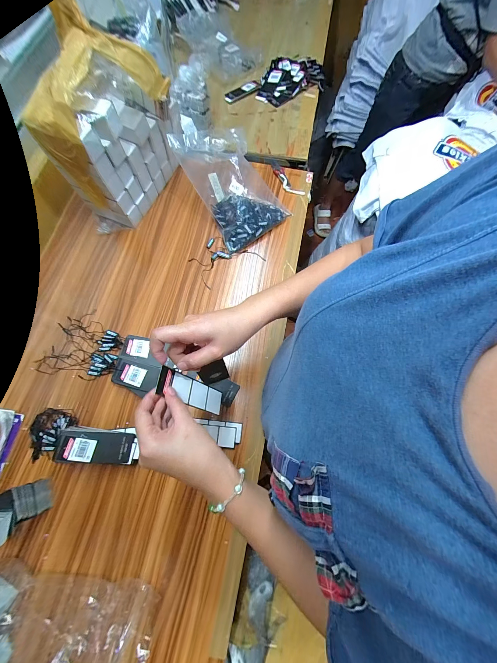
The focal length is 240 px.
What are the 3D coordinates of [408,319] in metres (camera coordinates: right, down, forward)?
(0.108, -0.008, 0.164)

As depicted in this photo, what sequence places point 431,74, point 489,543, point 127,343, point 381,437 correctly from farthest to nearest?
point 431,74 > point 127,343 > point 381,437 > point 489,543

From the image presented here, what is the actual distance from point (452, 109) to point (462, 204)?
3.953 ft

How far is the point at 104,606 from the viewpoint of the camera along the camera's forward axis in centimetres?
36.7

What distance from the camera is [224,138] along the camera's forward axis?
1.891 ft

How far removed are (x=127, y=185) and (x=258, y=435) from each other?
0.60 m

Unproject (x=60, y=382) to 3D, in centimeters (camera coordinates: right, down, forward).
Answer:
(-38.7, 10.5, 50.2)

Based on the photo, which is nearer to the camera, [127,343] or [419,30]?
[127,343]

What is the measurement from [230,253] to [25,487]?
0.59m

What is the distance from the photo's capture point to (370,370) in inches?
6.99

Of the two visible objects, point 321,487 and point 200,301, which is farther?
point 200,301

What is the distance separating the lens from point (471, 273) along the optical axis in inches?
5.49

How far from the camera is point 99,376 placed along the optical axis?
50.5cm

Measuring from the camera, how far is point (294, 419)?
207 mm

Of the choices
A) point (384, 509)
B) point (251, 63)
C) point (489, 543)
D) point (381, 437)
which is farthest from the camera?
point (251, 63)

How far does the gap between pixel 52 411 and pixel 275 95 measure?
102.8cm

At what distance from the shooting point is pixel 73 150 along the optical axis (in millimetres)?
431

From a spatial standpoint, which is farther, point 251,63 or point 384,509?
point 251,63

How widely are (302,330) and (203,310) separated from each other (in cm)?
36.0

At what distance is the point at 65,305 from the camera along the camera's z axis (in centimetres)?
55.0

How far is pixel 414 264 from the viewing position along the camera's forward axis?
0.17 meters

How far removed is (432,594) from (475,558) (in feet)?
0.09

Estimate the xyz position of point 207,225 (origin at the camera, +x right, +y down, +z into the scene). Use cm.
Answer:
(-10.4, -26.7, 61.4)
